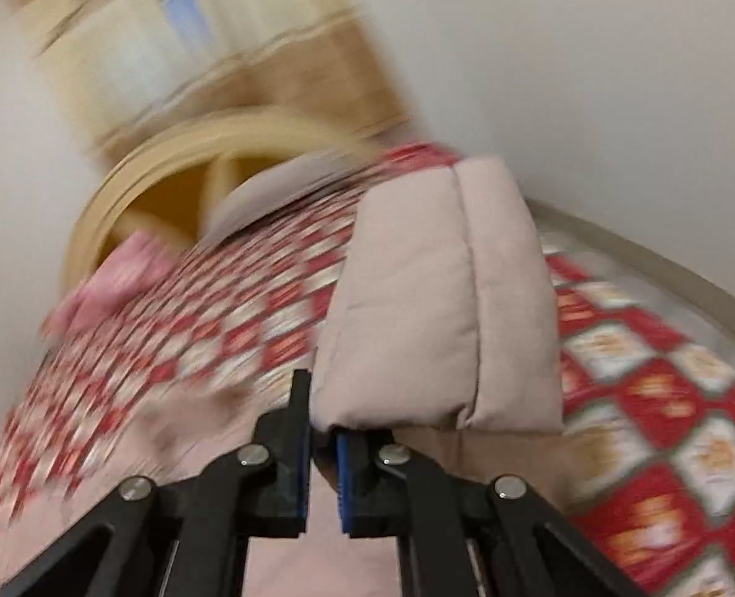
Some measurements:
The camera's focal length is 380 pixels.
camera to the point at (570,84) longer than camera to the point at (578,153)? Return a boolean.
false
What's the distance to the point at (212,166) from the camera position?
Around 4.8ft.
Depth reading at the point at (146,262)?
Roughly 4.1ft.
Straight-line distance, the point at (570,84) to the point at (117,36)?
Just about 6.3ft.
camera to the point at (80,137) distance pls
Its depth is about 4.2ft.
